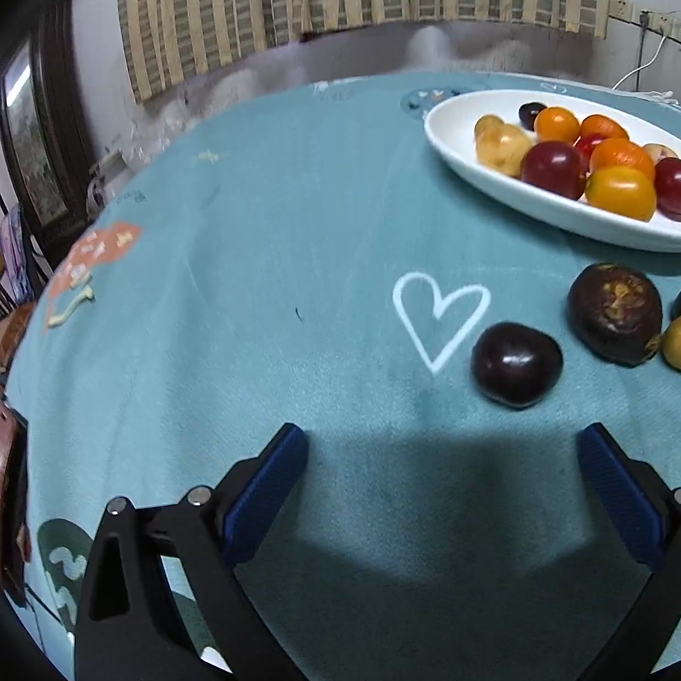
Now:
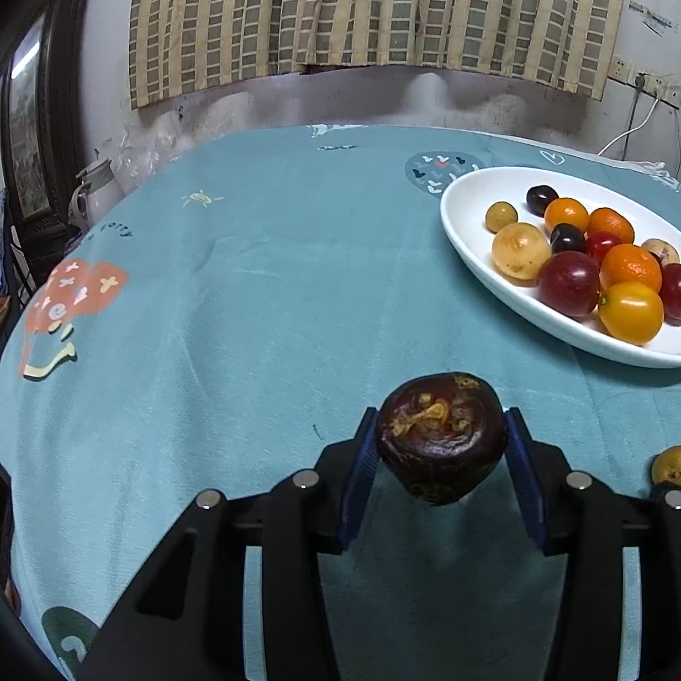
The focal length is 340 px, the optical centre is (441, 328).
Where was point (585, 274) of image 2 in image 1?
[566, 159]
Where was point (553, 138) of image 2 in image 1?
[562, 79]
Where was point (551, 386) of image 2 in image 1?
[538, 266]
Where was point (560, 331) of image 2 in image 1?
[543, 210]
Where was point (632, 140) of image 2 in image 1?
[643, 78]
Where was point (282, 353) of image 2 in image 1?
[274, 256]
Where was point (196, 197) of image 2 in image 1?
[204, 156]
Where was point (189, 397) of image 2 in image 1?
[189, 306]
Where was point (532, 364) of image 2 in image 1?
[518, 247]
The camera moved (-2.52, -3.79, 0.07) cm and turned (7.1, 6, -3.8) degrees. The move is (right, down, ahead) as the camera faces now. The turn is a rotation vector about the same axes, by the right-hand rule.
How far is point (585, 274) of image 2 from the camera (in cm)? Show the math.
In image 1: (566, 159)
Lens distortion: too large to triangulate
Estimated depth ≈ 17.6 cm
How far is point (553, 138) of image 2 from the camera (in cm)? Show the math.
In image 1: (562, 79)
Lens distortion: too large to triangulate
Estimated depth ≈ 92.4 cm
